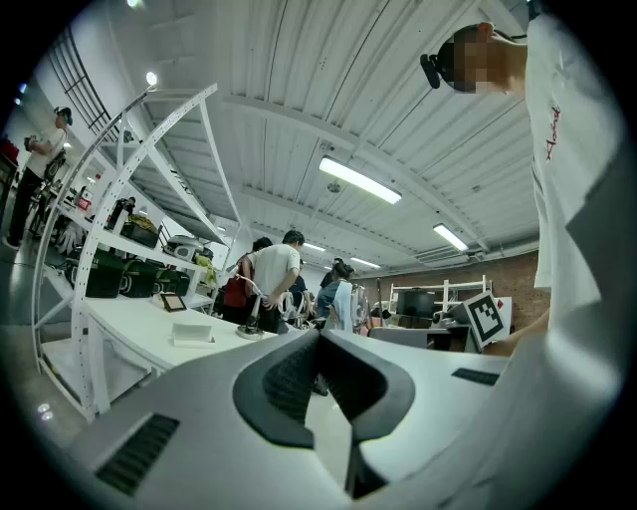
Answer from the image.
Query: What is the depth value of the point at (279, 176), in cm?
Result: I'd estimate 249.0 cm.
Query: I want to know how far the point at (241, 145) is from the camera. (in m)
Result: About 1.904 m.
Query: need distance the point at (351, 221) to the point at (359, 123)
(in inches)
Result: I'd say 86.9 in.
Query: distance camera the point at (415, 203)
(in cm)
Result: The point at (415, 203) sits about 226.5 cm away.
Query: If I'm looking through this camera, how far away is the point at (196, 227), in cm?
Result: Depth: 139.3 cm.
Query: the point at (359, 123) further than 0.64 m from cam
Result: yes
